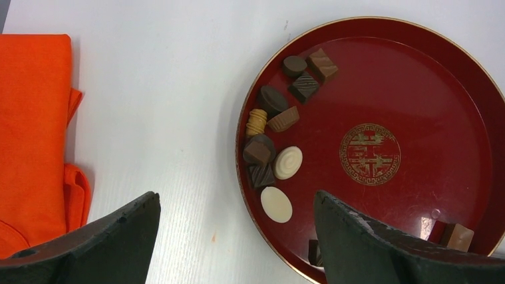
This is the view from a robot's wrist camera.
Operator: Getting the orange cloth at (6, 132) to the red plate at (419, 86) means moving it which way on screen, right or left?
Robot: right
Operator: Would the gripper's fingertips pass the orange cloth at (6, 132) on a forward move of 30 cm?
Robot: yes
